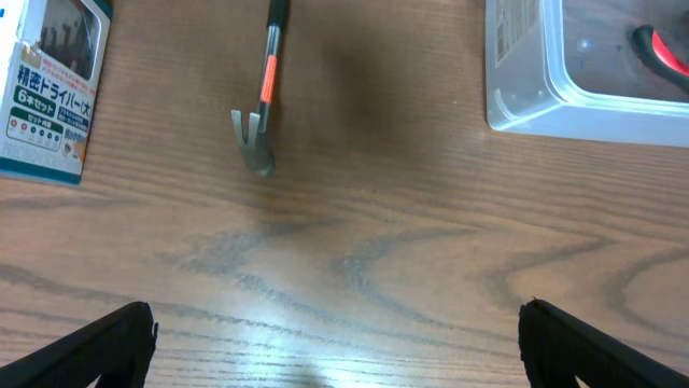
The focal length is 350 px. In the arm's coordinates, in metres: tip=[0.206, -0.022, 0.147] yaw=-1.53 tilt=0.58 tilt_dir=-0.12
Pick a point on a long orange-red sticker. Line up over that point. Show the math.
Long orange-red sticker: pixel (269, 81)
Where the gripper would land: (322, 268)
Error right in the image ≈ -0.039 m
Error up in the image ≈ 0.126 m
Image right, in the arm's axes = (cos(yaw), sin(yaw)) = (cos(-1.53), sin(-1.53)) = (0.041, -0.999)
Image up, in the arm's axes = (-sin(yaw), cos(yaw)) = (0.999, 0.041)
Move = error right · image right + error up · image up = -0.039 · (0.041, -0.999) + 0.126 · (0.999, 0.041) = (0.124, 0.044) m
Goal = tip + move = (0.206, -0.022) + (0.124, 0.044) = (0.330, 0.022) m
Length of the move = √(0.124² + 0.044²) = 0.132 m
Already lined up (within 0.02 m)? 0.132 ≥ 0.02, so no
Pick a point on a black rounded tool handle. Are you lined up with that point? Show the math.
Black rounded tool handle: pixel (276, 17)
Where the gripper would land: (322, 268)
Error right in the image ≈ -0.038 m
Error up in the image ≈ 0.179 m
Image right, in the arm's axes = (cos(yaw), sin(yaw)) = (cos(-1.53), sin(-1.53)) = (0.041, -0.999)
Image up, in the arm's axes = (-sin(yaw), cos(yaw)) = (0.999, 0.041)
Move = error right · image right + error up · image up = -0.038 · (0.041, -0.999) + 0.179 · (0.999, 0.041) = (0.177, 0.045) m
Goal = tip + move = (0.206, -0.022) + (0.177, 0.045) = (0.383, 0.023) m
Length of the move = √(0.177² + 0.045²) = 0.183 m
Lined up (within 0.02 m)? 0.183 ≥ 0.02, so no
